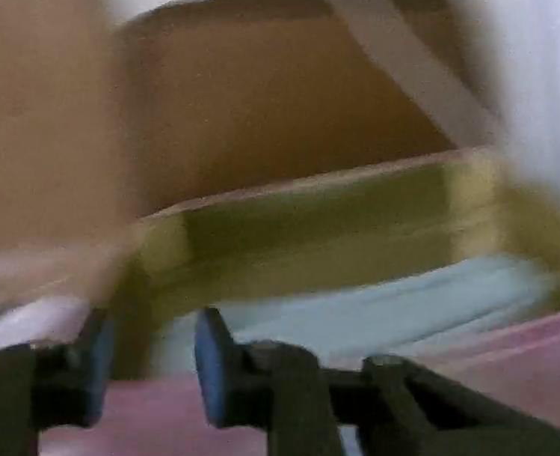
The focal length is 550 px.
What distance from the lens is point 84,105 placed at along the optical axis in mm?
490

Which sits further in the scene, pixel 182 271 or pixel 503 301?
pixel 182 271

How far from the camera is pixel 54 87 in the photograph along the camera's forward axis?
0.48 m

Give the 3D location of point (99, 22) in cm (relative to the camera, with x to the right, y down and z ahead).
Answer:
(-16.5, -19.5, 47.2)

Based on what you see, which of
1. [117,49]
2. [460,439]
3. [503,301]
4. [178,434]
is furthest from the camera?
[117,49]

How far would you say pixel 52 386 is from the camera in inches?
3.20

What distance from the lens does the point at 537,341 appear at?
20.1 cm

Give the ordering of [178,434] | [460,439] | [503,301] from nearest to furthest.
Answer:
[460,439]
[178,434]
[503,301]

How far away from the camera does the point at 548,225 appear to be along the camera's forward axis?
1.037 feet

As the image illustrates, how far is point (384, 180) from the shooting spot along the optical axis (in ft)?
1.58

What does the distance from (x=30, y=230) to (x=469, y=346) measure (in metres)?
0.46

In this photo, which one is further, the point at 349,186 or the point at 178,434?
the point at 349,186

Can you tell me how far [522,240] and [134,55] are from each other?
14.19 inches

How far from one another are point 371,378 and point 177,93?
0.43 m

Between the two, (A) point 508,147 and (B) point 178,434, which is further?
(A) point 508,147

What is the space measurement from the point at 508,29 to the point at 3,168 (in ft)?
1.73

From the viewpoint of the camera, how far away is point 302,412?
76 mm

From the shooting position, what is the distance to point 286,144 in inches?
19.57

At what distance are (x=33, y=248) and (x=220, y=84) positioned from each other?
0.838ft

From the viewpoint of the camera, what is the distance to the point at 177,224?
0.48m

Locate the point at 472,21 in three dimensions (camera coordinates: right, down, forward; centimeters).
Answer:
(20.6, -20.3, 51.2)

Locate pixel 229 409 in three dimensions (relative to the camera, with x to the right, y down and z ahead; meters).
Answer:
(-0.007, 0.031, 0.089)

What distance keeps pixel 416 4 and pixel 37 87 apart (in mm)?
376
